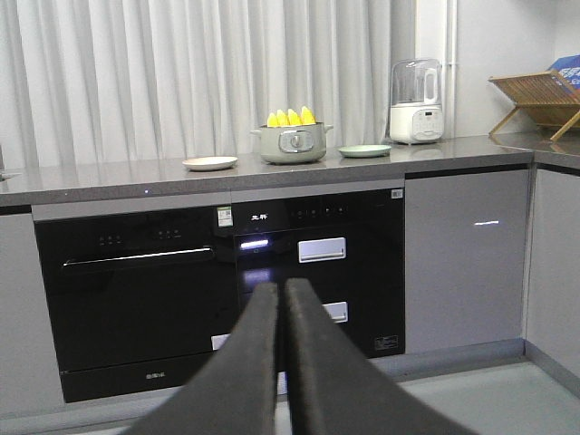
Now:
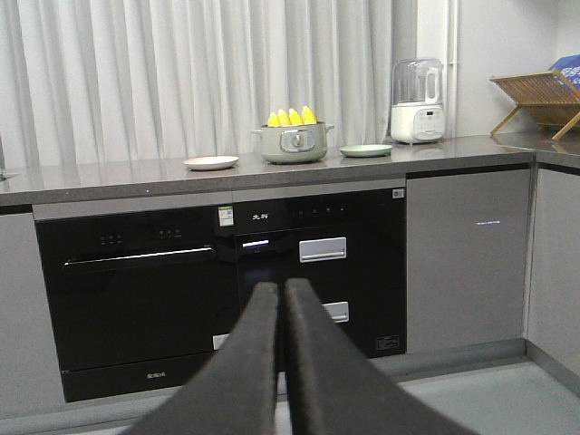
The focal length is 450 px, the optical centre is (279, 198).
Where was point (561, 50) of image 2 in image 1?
[560, 50]
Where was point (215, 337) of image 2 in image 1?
[214, 337]
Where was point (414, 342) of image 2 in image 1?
[413, 342]
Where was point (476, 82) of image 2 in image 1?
[474, 83]
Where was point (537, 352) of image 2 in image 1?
[536, 352]
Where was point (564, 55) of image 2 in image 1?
[562, 56]
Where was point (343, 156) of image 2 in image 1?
[342, 156]
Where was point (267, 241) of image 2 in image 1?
[266, 241]
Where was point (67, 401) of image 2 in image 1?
[66, 401]
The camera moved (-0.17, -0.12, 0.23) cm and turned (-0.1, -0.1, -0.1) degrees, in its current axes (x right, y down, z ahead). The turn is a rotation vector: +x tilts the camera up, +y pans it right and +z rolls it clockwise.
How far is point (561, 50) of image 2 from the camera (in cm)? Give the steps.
Match in image 1: (560, 50)
Lens distortion: small
Without the rotation = (560, 50) rotated by (0.1, 0.1, 0.1) degrees = (562, 49)
Parallax in x = 562 − 561 = 1 px, too small to triangulate
Depth by eye ≈ 212.7 cm
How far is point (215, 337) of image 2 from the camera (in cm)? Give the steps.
Match in image 1: (214, 337)
Lens distortion: small
Without the rotation = (214, 337) rotated by (0.1, 0.1, 0.1) degrees = (215, 336)
Parallax in y = 336 − 337 = -1 px, too small to triangulate
Depth by eye ≈ 151.8 cm
